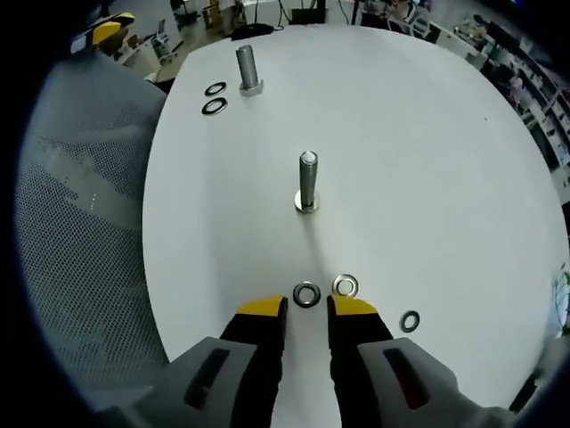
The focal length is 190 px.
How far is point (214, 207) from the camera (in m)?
0.154
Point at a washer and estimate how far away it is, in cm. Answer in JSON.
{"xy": [306, 294], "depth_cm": 13.0}
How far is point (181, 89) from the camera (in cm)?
23.4
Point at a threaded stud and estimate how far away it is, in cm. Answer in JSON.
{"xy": [307, 182], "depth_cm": 10.9}
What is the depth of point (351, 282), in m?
0.133
